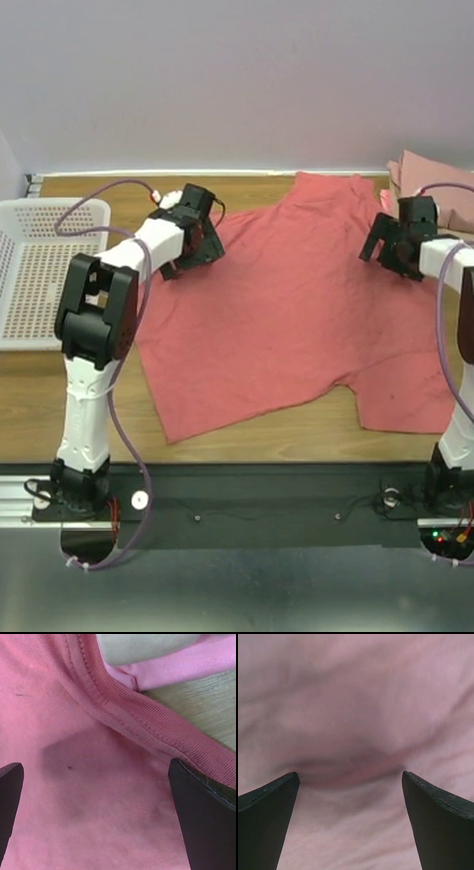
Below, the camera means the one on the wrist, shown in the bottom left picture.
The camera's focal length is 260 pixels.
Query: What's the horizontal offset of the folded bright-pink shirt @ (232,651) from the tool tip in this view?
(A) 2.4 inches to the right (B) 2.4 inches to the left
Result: (A)
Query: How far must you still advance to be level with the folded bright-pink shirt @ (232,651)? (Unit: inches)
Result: 0.7 inches
